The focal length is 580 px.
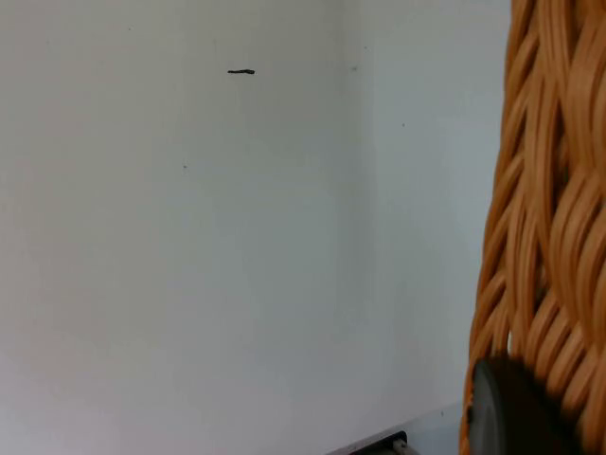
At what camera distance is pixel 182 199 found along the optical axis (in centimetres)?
30.2

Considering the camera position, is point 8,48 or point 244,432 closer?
point 8,48

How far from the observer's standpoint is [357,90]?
0.337m

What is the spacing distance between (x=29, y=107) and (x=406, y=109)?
207 mm

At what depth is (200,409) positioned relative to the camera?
33.0cm

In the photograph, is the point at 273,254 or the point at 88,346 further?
the point at 273,254

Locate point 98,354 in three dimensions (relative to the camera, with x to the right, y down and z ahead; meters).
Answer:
(-0.106, 0.059, 0.298)

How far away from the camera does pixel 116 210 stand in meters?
0.288

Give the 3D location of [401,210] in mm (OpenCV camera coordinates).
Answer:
(59, -17, 367)

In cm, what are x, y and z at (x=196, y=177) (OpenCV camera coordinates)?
(-5.8, -3.2, 30.3)

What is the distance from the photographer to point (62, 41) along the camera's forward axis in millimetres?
264

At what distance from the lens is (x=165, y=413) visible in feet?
1.052

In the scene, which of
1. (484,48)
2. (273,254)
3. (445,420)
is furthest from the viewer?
(445,420)

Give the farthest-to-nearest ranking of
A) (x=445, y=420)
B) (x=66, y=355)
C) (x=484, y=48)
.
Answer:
1. (x=445, y=420)
2. (x=484, y=48)
3. (x=66, y=355)

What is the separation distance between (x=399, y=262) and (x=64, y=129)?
0.210 metres

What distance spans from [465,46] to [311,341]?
0.678 feet

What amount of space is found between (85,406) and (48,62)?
169 millimetres

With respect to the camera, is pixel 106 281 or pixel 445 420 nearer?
pixel 106 281

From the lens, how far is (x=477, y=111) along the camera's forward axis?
0.379 metres

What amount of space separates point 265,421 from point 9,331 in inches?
5.99

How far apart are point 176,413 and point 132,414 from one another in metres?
0.024

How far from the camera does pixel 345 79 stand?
13.05 inches

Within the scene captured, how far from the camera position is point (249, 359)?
33.8 centimetres
